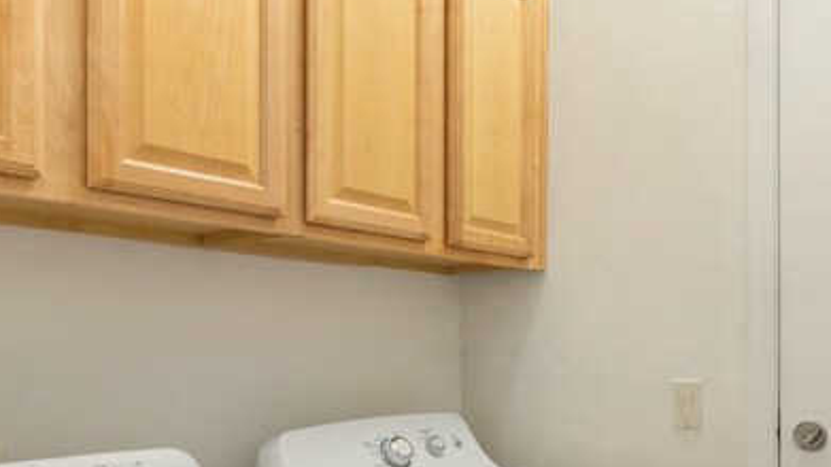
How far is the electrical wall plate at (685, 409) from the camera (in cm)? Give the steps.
Opposite edges: (687, 379), (687, 431)
True size: about 12.4 cm
Size in pixels = 431 - 379 = 52 px
Focal length: about 740 px
Distance from the camera = focal length * true size / size in pixels = 740 * 12.4 / 52 = 176.5 cm
